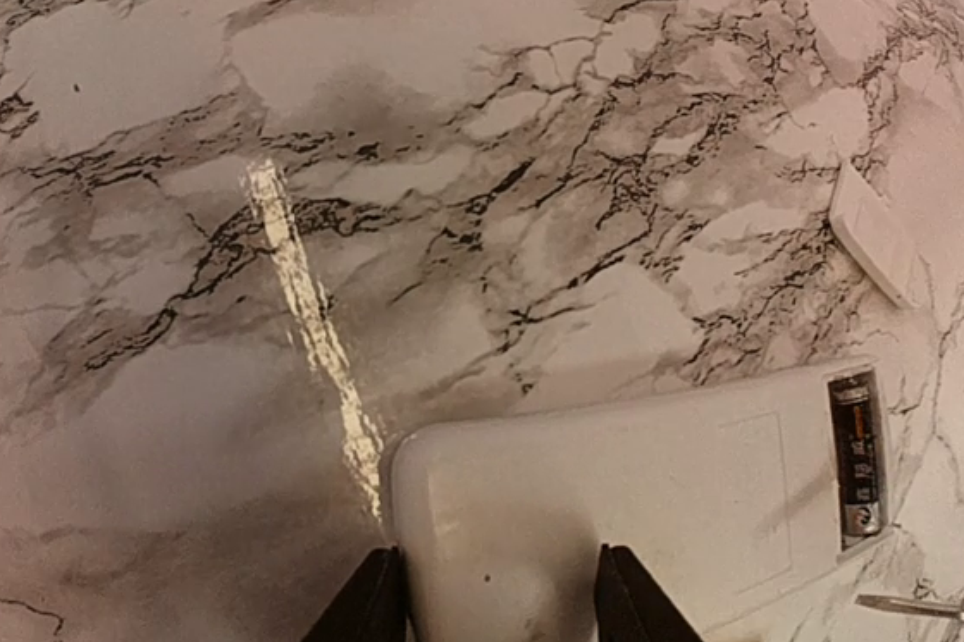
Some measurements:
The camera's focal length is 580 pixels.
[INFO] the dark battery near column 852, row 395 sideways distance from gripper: Right by 9 centimeters
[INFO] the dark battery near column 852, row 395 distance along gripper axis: 5 centimeters
